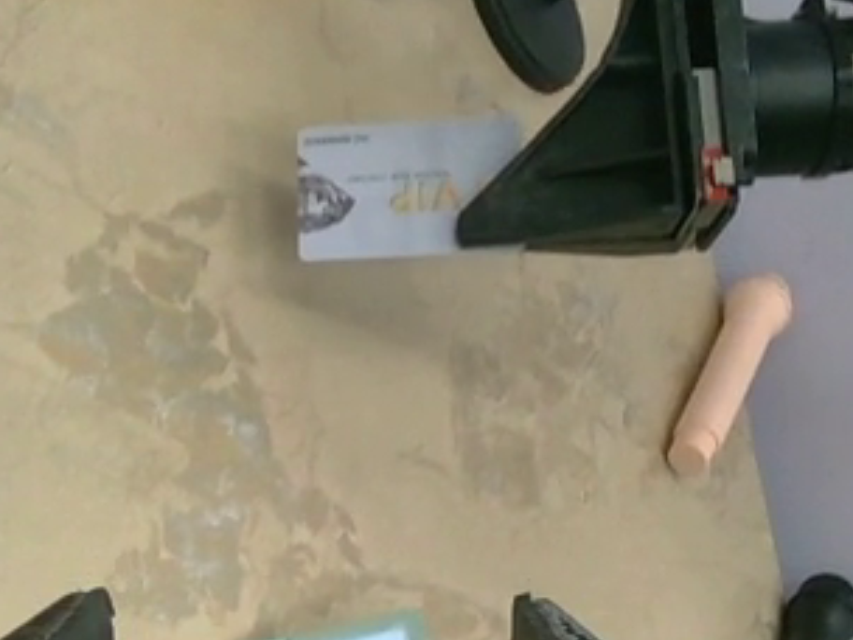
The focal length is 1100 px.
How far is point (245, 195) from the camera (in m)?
0.442
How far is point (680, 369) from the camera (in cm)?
75.0
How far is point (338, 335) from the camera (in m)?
0.466
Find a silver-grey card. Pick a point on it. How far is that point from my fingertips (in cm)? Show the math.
Where the fingertips would meet: pixel (307, 614), depth ≈ 14.8 cm
Silver-grey card: pixel (377, 203), depth ≈ 41.3 cm
Ahead = object depth − fingertip depth = 41.3 − 14.8 = 26.5 cm
Right of the fingertips ≈ 1.1 cm
Down from the fingertips ≈ -11.1 cm
Distance = √(ahead² + right² + down²) = √(26.5² + 1.1² + (-11.1)²) = 28.8 cm
